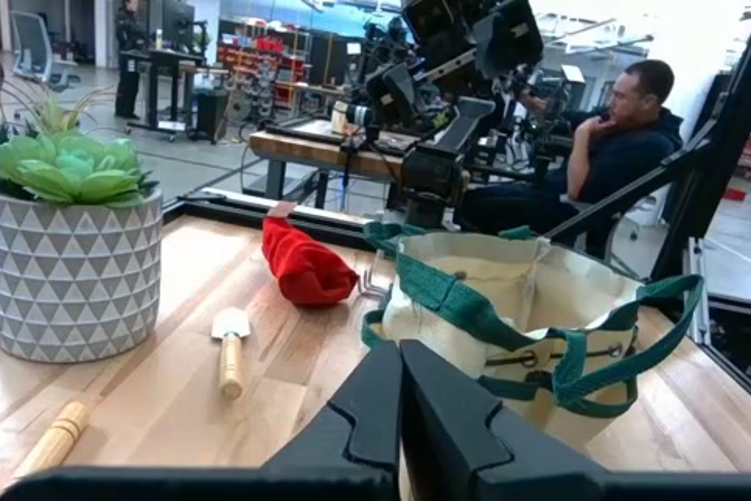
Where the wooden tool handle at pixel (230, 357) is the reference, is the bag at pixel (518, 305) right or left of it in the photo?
right
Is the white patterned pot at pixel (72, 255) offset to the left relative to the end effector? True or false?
true
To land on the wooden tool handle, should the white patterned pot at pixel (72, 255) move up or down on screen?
down
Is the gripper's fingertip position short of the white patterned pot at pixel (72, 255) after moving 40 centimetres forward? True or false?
false
